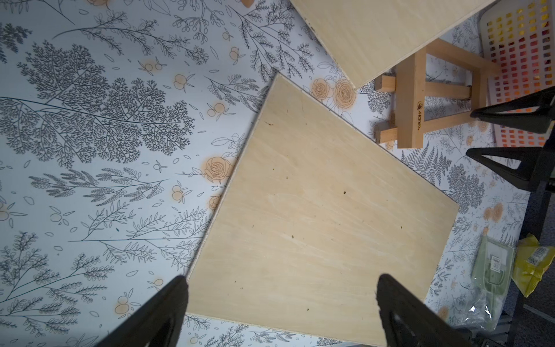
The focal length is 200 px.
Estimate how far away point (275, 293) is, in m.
0.275
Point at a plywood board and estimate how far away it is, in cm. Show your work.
Location: (328, 216)
Edges: (286, 330), (371, 140)
Apparent size = √((371 - 286)² + (330 - 140)²) = 208 px
Actual size ≈ 29.9 cm
Distance = focal length × actual size / apparent size = 200 × 29.9 / 208 = 28.8 cm
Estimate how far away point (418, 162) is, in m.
0.358
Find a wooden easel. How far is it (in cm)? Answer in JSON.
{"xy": [409, 86], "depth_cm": 28.1}
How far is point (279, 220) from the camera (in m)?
0.266
